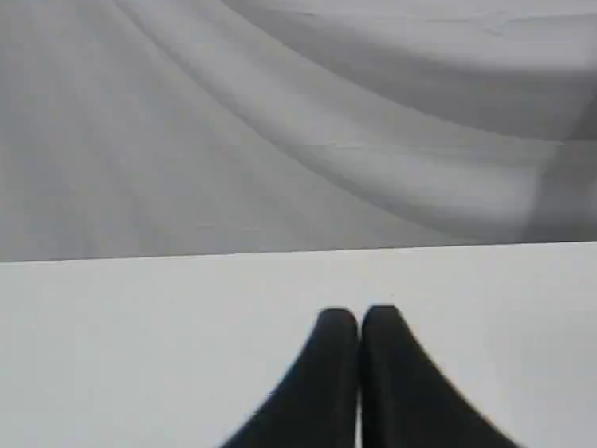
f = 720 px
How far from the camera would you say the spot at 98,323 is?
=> 25.7 inches
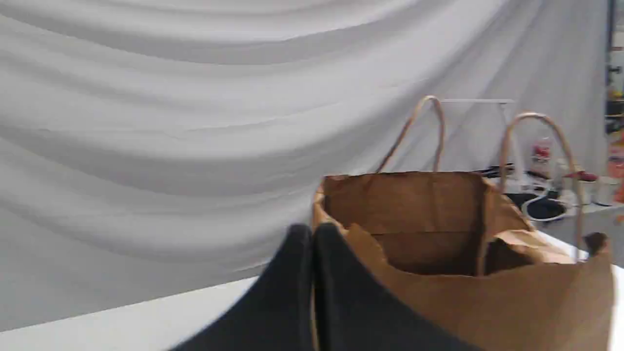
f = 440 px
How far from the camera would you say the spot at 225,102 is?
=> 53.4 inches
